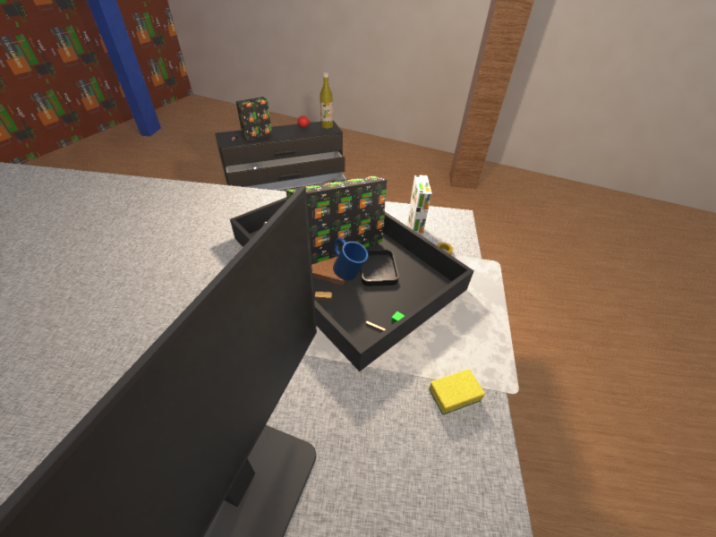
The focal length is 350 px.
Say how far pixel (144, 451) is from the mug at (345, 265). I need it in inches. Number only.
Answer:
24.8
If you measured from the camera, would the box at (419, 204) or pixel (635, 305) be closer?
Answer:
box at (419, 204)
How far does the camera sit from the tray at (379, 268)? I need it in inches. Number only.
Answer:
40.6
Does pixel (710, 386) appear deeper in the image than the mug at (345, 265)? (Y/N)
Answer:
Y
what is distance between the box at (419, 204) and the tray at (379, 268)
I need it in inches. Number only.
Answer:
8.6
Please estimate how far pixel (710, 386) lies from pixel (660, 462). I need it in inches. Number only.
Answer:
21.8
